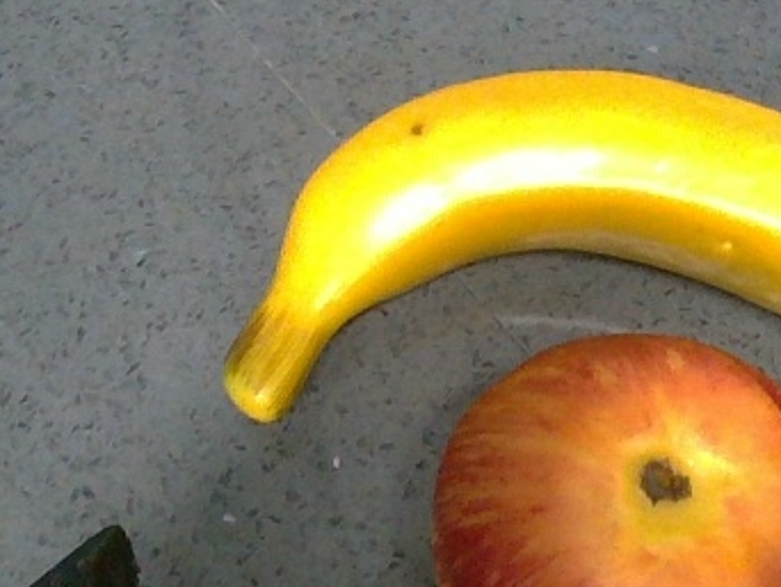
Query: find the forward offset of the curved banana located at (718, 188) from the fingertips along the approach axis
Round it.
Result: 11 centimetres
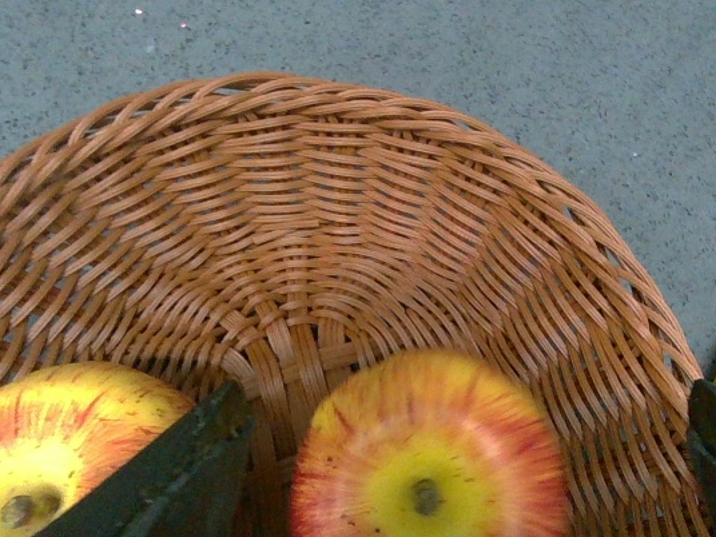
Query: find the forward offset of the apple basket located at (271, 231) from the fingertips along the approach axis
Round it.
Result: 12 centimetres
